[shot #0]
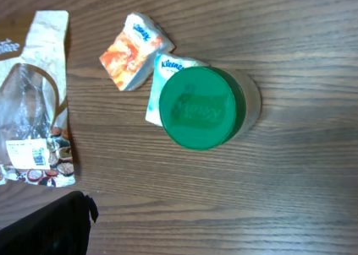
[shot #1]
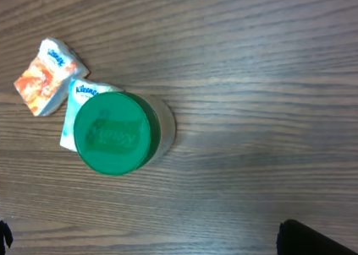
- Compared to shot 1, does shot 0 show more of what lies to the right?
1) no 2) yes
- 1) no
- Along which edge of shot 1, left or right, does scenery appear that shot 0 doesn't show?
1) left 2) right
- 2) right
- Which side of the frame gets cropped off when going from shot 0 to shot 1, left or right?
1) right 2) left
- 2) left
